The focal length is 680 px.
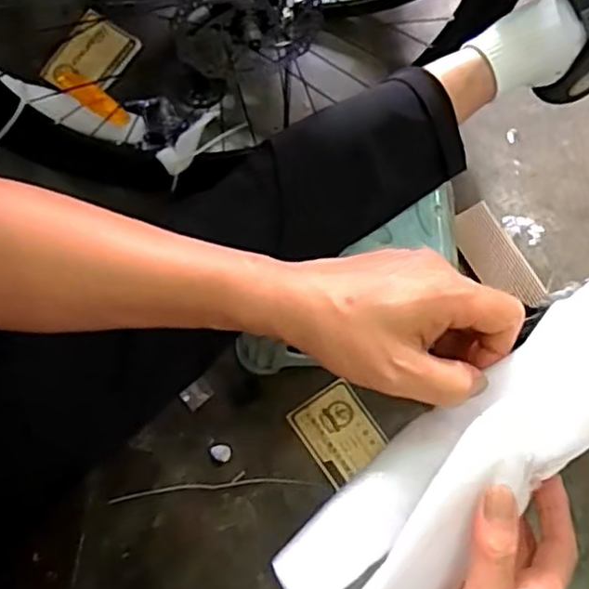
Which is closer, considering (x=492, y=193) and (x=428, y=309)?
(x=428, y=309)

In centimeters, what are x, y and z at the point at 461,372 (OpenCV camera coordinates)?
(8.7, 4.1, 35.1)

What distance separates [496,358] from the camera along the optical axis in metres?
0.374

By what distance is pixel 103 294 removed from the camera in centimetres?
36.9

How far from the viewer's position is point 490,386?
0.373 metres

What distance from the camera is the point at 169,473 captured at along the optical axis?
0.877 m

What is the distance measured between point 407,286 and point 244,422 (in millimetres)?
588

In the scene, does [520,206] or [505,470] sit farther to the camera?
[520,206]

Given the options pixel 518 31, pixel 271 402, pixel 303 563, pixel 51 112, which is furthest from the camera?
pixel 271 402

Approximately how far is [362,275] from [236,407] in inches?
22.78

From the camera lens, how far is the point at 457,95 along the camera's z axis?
70.6 cm

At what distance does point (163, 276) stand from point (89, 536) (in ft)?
2.022

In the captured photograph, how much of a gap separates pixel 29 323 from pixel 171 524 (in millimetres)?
534

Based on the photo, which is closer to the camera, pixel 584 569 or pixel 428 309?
pixel 428 309

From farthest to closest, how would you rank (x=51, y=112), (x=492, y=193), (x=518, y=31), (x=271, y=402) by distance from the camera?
(x=492, y=193), (x=271, y=402), (x=51, y=112), (x=518, y=31)

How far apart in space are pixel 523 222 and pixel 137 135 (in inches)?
21.52

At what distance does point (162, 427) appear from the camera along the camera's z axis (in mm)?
893

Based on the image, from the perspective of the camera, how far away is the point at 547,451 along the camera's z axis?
1.206 feet

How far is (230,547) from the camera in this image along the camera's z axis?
85.8cm

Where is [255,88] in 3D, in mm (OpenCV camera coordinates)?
(-58, -303, 1011)

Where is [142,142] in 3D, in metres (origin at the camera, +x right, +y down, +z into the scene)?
(-0.203, -0.203, 0.922)

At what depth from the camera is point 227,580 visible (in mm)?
849

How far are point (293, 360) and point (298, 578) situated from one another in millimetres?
527
